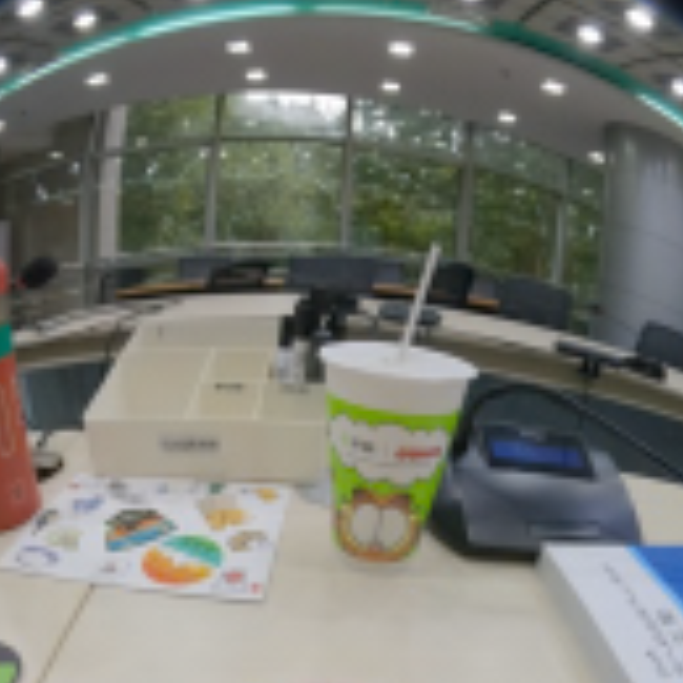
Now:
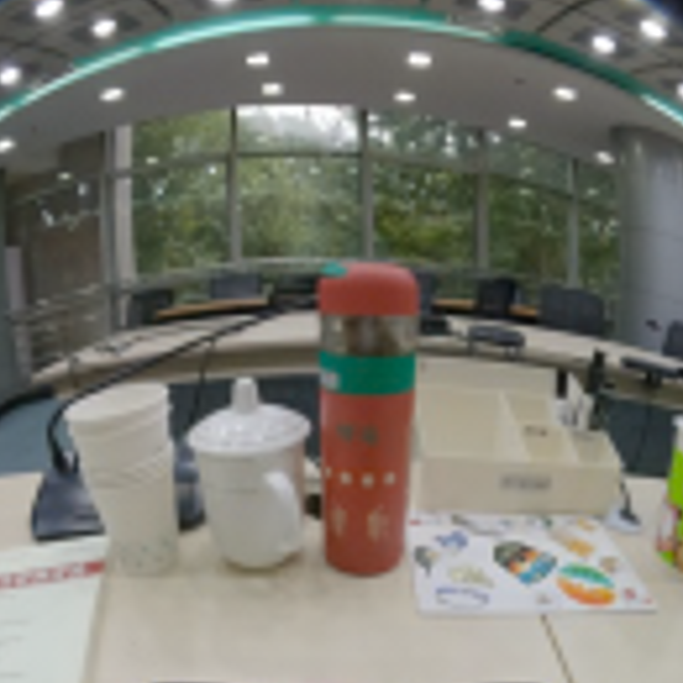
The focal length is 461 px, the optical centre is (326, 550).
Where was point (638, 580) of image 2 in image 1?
[267, 562]
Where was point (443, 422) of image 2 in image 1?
[140, 386]
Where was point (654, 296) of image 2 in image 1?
[632, 296]
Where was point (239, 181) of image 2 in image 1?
[219, 165]
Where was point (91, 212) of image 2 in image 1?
[77, 191]
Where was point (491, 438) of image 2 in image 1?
[187, 399]
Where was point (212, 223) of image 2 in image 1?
[190, 205]
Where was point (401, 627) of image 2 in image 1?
out of view
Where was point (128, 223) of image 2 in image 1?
[115, 202]
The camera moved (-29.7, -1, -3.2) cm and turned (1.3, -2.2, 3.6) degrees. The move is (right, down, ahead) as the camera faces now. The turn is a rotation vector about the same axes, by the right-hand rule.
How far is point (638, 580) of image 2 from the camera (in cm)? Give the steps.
Match in image 1: (267, 562)
Lens distortion: too large to triangulate
Estimated depth ≈ 33.6 cm
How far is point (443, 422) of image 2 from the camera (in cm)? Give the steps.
Match in image 1: (140, 386)
Lens distortion: too large to triangulate
Estimated depth ≈ 45.0 cm
